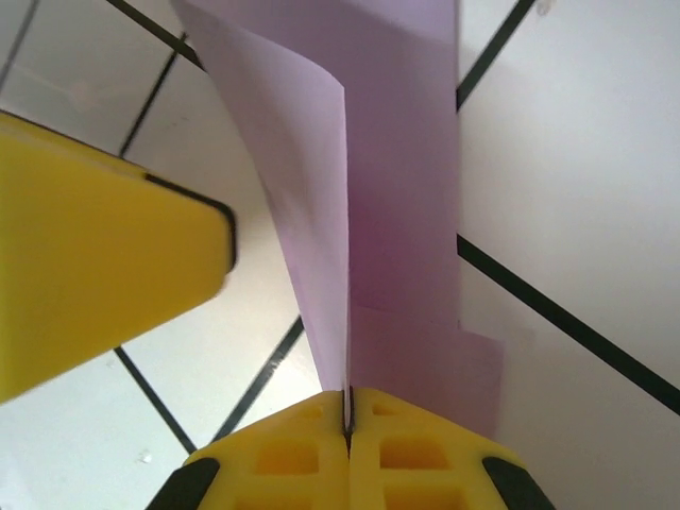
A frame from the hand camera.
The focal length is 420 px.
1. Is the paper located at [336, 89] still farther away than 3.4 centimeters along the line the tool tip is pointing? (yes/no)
yes
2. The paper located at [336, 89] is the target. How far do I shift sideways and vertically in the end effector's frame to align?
0.3 centimeters left, 6.2 centimeters up
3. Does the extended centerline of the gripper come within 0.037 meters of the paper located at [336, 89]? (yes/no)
no
